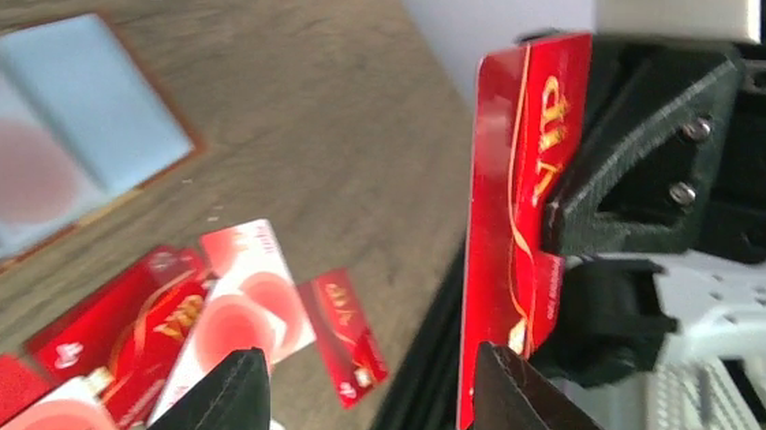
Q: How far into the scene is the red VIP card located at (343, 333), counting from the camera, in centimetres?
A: 36.8 centimetres, roughly.
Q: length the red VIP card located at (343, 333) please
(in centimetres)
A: 8.5 centimetres end to end.
